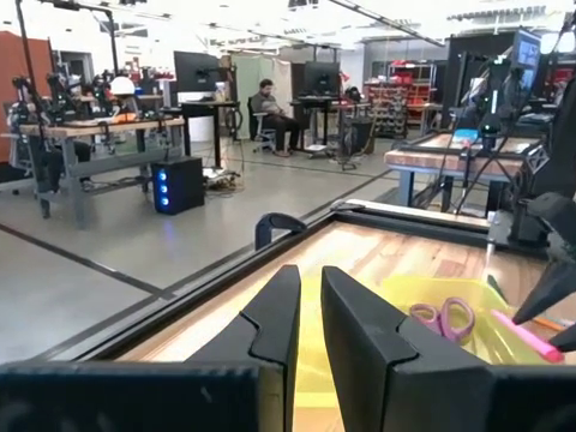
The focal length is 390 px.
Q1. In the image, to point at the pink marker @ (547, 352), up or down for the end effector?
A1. down

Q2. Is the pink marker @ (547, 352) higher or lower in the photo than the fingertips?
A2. lower

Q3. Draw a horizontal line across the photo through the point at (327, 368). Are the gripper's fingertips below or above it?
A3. above

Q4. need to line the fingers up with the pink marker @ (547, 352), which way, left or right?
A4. right

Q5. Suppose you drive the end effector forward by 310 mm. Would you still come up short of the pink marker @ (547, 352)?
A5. no

